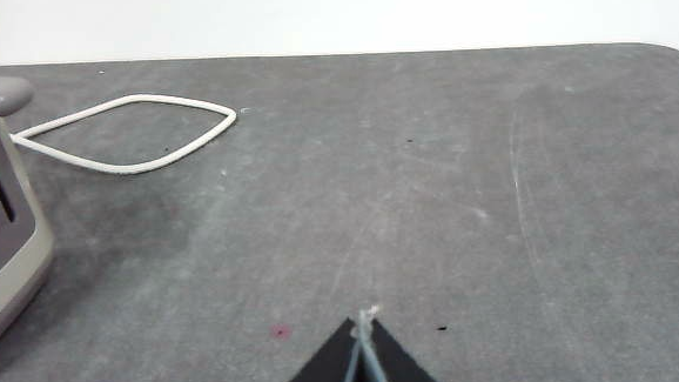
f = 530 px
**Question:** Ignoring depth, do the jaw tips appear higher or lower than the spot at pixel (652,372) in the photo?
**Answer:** Higher.

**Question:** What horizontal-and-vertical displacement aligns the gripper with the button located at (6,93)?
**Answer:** 16.4 centimeters to the left; 4.2 centimeters up.

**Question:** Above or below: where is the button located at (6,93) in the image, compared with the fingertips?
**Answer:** Above.

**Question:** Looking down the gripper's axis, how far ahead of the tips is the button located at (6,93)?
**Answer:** Around 13.2 centimeters.

